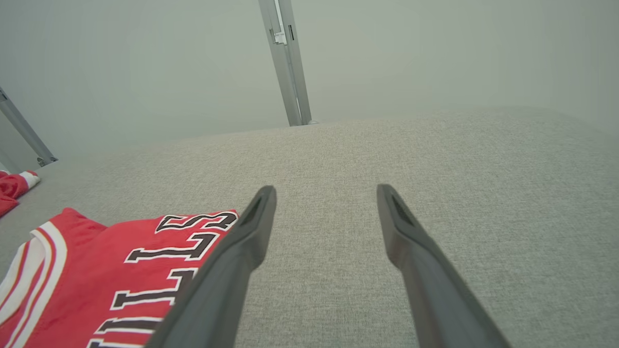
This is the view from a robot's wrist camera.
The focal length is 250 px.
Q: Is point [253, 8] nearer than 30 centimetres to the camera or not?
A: no
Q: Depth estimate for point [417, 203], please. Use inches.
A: Roughly 9.3 inches.
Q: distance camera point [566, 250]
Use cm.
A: Estimated at 17.7 centimetres.
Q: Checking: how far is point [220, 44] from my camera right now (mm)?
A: About 664 millimetres from the camera.
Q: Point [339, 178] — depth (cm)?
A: Estimated at 28.6 centimetres.
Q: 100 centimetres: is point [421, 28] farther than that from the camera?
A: no
